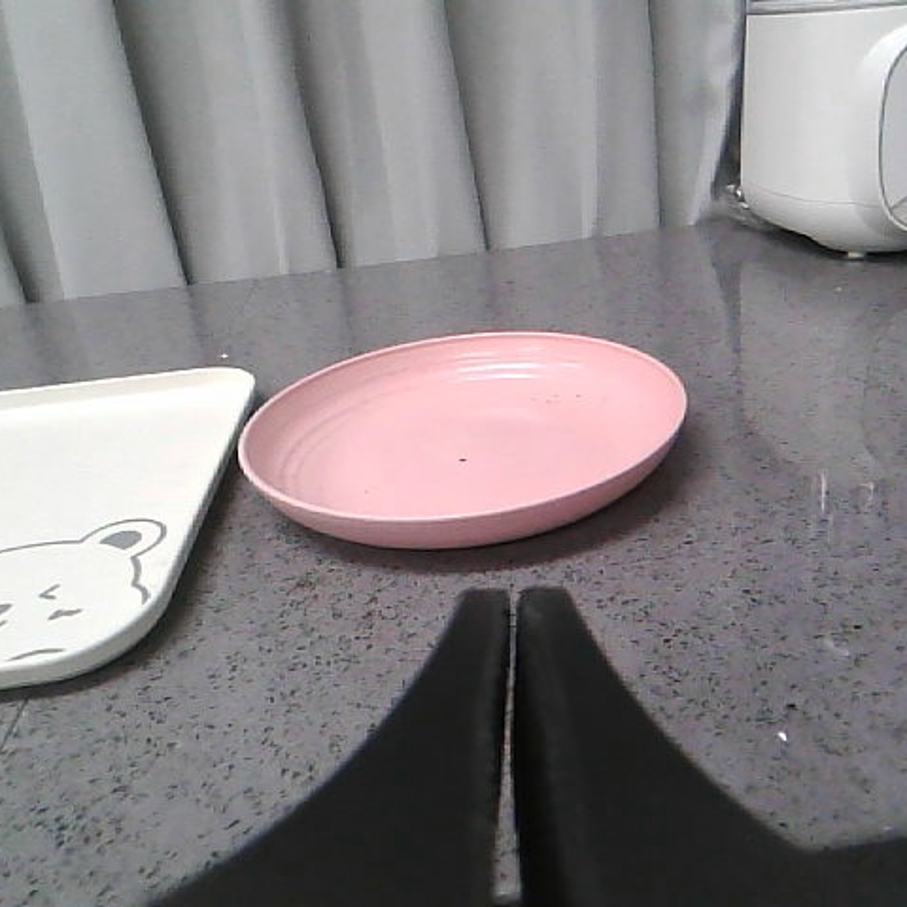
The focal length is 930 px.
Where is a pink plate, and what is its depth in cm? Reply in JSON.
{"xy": [471, 439], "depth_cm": 44.2}
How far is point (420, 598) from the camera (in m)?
0.338
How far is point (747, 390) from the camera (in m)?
0.482
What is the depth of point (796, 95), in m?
0.655
